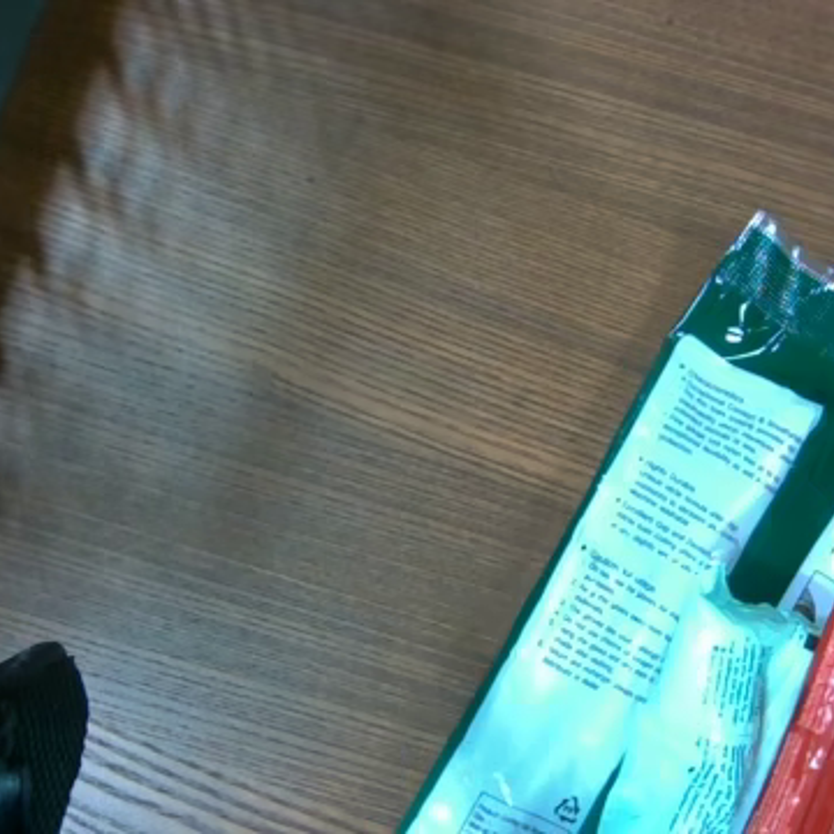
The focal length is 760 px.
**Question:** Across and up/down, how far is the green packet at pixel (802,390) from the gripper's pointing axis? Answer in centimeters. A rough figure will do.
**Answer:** 11 cm to the right, then 3 cm down

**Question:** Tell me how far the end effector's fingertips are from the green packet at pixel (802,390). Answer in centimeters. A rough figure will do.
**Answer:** 19 cm

